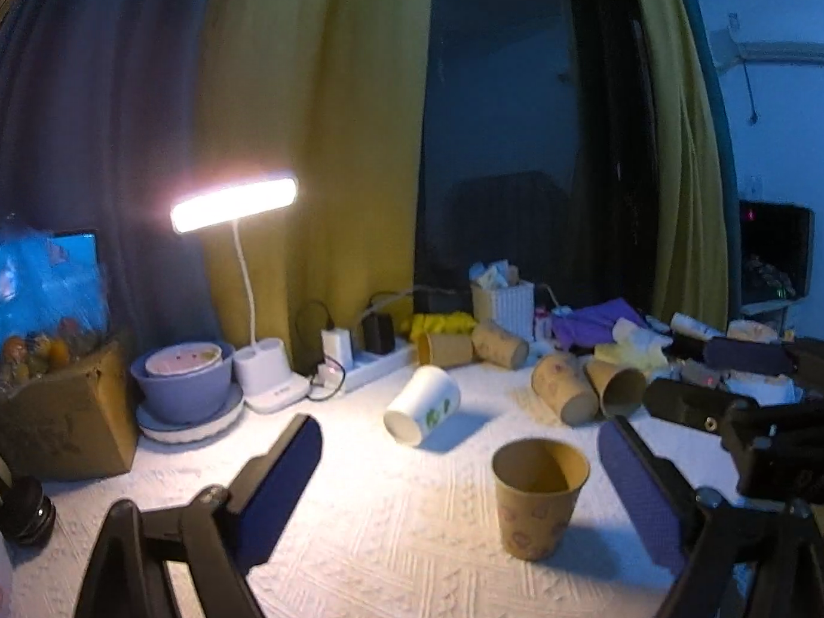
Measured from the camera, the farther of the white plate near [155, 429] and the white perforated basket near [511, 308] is the white perforated basket.
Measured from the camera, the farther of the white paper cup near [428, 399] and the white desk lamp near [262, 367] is the white desk lamp.
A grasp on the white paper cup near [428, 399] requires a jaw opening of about 6.0 cm.
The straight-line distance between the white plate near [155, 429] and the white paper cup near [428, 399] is 36.8 cm.
